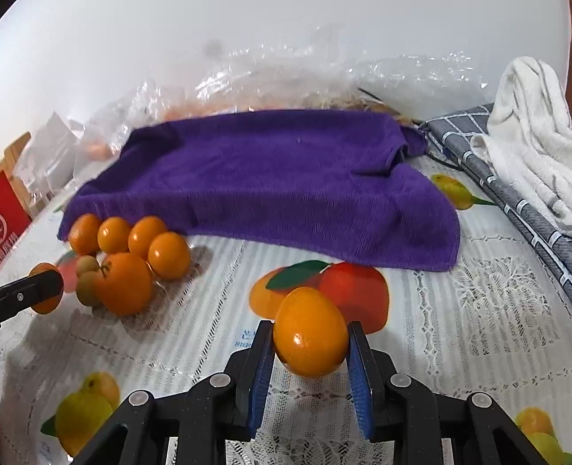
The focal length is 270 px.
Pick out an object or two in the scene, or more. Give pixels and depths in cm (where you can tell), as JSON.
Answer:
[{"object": "folded grey checked cloth", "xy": [570, 259]}, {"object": "fruit-print tablecloth", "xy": [460, 313], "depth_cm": 13.2}, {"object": "small smooth orange fruit", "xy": [310, 332], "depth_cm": 9.9}, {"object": "white towel", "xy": [561, 171]}]

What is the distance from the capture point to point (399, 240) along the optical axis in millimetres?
161

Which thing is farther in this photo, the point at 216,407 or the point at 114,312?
the point at 114,312

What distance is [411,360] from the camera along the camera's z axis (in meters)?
0.117

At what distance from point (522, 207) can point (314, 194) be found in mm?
176

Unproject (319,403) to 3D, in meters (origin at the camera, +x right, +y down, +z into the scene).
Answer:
(0.014, 0.079, 0.109)

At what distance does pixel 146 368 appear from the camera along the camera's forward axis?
129 millimetres

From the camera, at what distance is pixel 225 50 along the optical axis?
1.300ft

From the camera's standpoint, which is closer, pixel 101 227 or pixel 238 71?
pixel 101 227

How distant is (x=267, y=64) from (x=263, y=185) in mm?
246

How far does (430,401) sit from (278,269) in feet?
0.425

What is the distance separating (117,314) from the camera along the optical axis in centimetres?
15.0

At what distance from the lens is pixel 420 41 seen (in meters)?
0.306

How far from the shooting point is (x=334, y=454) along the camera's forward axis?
0.290 ft

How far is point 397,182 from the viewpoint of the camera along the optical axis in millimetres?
185

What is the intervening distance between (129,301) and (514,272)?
26.4 cm

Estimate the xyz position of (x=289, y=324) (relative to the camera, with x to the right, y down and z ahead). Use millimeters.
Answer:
(1, 36, 104)

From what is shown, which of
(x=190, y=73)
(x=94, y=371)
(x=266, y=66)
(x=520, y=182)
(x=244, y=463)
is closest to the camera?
(x=244, y=463)
